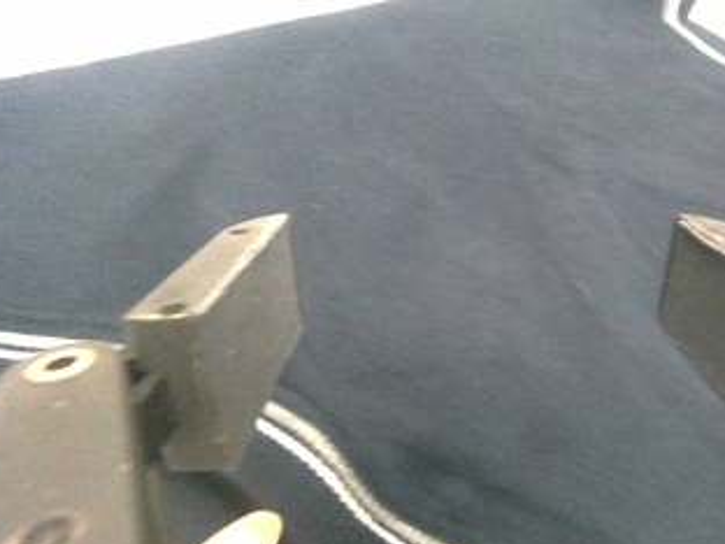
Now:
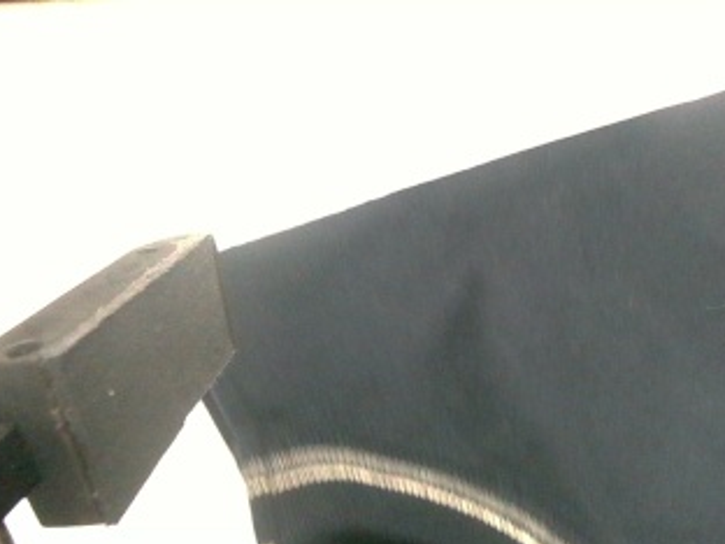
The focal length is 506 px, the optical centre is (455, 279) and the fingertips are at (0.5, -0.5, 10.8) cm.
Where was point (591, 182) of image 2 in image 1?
[358, 54]
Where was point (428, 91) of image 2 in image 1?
out of view
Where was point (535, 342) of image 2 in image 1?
[268, 206]
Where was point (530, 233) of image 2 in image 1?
[279, 104]
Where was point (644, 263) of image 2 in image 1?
[414, 126]
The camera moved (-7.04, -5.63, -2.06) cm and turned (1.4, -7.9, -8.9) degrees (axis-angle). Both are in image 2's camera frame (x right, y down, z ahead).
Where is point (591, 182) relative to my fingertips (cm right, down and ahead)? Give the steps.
In image 1: (358, 54)
Lens distortion: small
Corrected for the turn = (358, 54) rotated by (-1.4, 7.9, 8.9) degrees = (463, 65)
Disparity in x = 463 - 591 = -128 px
Pixels from centre = 463 - 455 = 8 px
Depth = (focal length * move right - pixels from centre * move ahead) / disparity = (506 * (-7.04) - 8 * (-2.06)) / (-128) = (-3562.24 - (-16.48)) / (-128) = -3545.76 / (-128) = 27.7 cm
Right of the camera = (x - centre x) * depth / focal length = (591 - 455) * 27.7 / 506 = 7.4 cm
Down from the camera = (y - centre y) * depth / focal length = (182 - 279) * 27.7 / 506 = -5.3 cm
From the fingertips = (right, down, depth) - fingertips = (7.4, -5.3, 27.7) - (0.5, -0.5, 10.8) = (6.9, -4.8, 16.9) cm
Between the fingers? no
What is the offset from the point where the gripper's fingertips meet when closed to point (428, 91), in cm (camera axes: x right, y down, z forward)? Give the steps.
In image 1: out of view, so can't triangulate
Depth: about 30.7 cm
Right of the camera = (x - centre x) * depth / focal length = (428 - 455) * 30.7 / 506 = -1.6 cm
Down from the camera = (y - centre y) * depth / focal length = (91 - 279) * 30.7 / 506 = -11.4 cm
From the fingertips = (right, down, depth) - fingertips = (-1.6, -11.4, 30.7) - (0.5, -0.5, 10.8) = (-2.1, -10.9, 19.9) cm
Between the fingers? no
